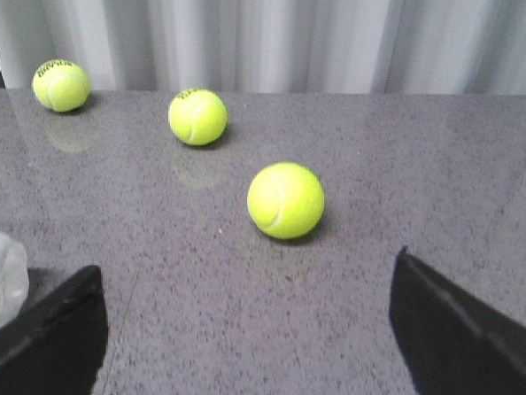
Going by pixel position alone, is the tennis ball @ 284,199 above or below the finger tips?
above
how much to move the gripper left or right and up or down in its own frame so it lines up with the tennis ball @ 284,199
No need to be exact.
35 millimeters right and 75 millimeters down
